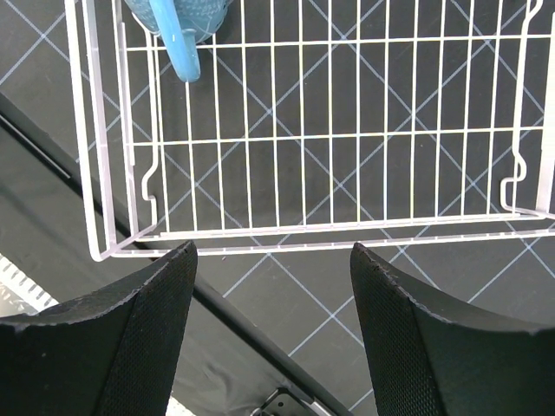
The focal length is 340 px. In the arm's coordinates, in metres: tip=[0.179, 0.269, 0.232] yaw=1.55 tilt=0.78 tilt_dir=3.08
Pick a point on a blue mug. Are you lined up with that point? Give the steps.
Blue mug: pixel (184, 22)
Going straight down, the gripper lands at: (267, 204)
Gap right in the picture ≈ -0.064 m
Gap up in the picture ≈ 0.146 m
Picture right, in the arm's axes = (cos(yaw), sin(yaw)) = (cos(1.55), sin(1.55)) = (0.021, 1.000)
Picture up, in the arm's axes = (-sin(yaw), cos(yaw)) = (-1.000, 0.021)
Move = gap right · picture right + gap up · picture up = -0.064 · (0.021, 1.000) + 0.146 · (-1.000, 0.021) = (-0.147, -0.061) m
Goal = tip + move = (0.179, 0.269) + (-0.147, -0.061) = (0.032, 0.208) m
Length of the move = √((-0.147)² + (-0.061)²) = 0.159 m
Lined up (within 0.02 m)? 0.159 ≥ 0.02, so no
